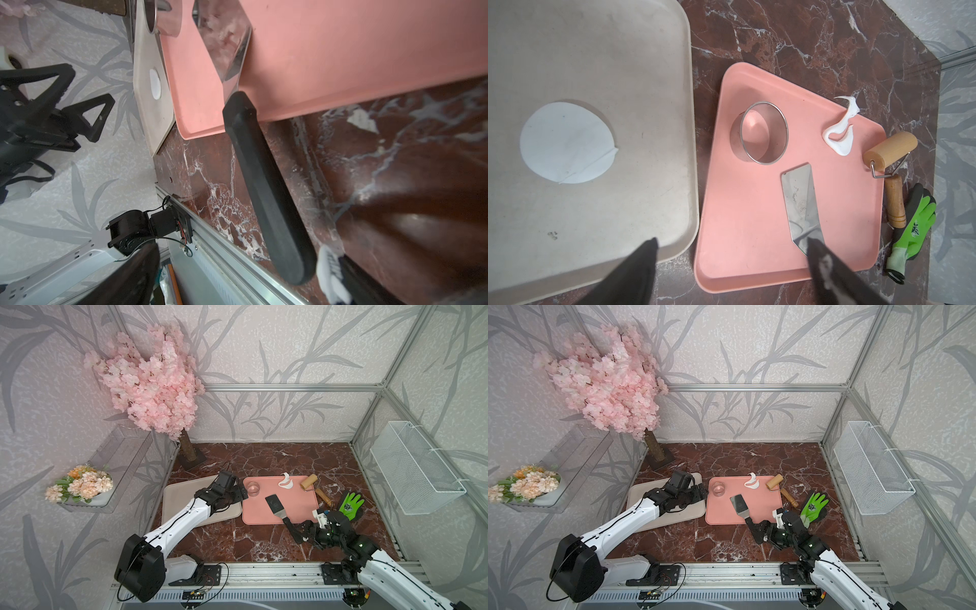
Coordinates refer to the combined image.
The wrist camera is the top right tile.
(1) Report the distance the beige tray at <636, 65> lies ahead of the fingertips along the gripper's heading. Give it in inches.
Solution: around 5.3 in
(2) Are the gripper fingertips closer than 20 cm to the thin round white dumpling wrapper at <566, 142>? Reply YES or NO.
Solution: YES
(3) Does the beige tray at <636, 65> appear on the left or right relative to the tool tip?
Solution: left
